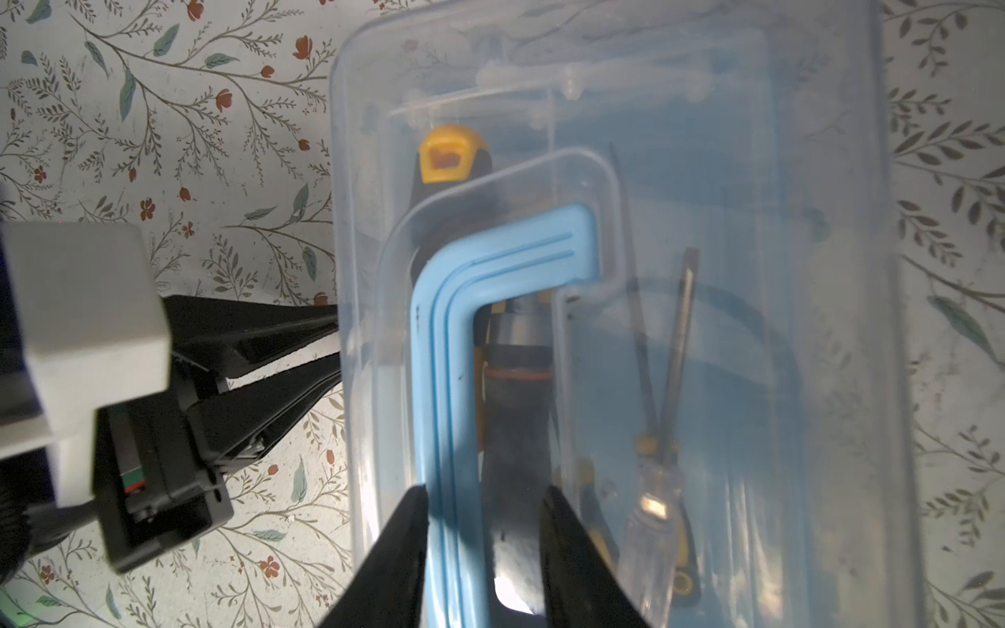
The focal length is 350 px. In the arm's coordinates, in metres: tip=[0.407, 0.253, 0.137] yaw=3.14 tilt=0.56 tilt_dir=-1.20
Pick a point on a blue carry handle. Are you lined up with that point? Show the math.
Blue carry handle: pixel (528, 256)
Spot straight below the gripper: (480, 507)
Offset right in the picture ≈ 0.013 m
Offset up in the picture ≈ 0.062 m
Picture right, in the arm's axes = (cos(yaw), sin(yaw)) = (cos(3.14), sin(3.14)) = (-1.000, 0.002)
Picture up, in the arm's axes = (-sin(yaw), cos(yaw)) = (-0.002, -1.000)
Move = offset right × picture right + offset up × picture up = 0.013 × (-1.000, 0.002) + 0.062 × (-0.002, -1.000) = (-0.013, -0.062) m
Goal = tip + move = (0.407, 0.253) + (-0.013, -0.062) = (0.394, 0.191) m
Length of the move = √((-0.013)² + (-0.062)²) = 0.063 m
Lined up (within 0.02 m)? 0.063 ≥ 0.02, so no
